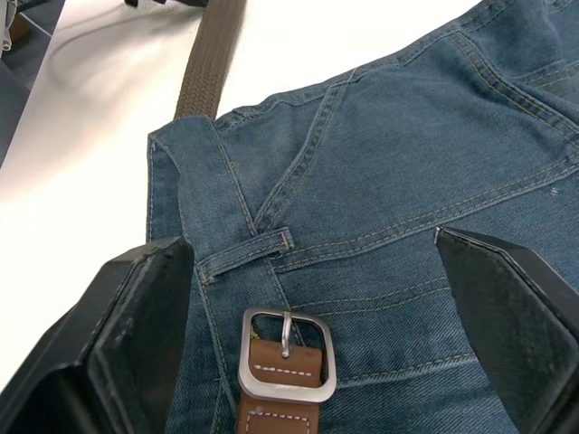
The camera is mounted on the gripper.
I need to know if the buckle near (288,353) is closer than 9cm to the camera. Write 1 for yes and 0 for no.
0
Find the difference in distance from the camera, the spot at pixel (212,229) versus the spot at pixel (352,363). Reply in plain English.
Just about 5.0cm.
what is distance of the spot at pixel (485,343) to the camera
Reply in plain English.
That's 7.9cm.
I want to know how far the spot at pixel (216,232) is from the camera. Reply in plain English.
I'd say 20.6cm.
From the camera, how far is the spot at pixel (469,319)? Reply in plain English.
I'd estimate 8.6cm.
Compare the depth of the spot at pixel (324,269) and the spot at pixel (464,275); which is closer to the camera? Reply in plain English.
It looks like the spot at pixel (464,275) is nearer.
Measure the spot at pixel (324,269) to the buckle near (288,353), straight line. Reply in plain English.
About 5.4cm.
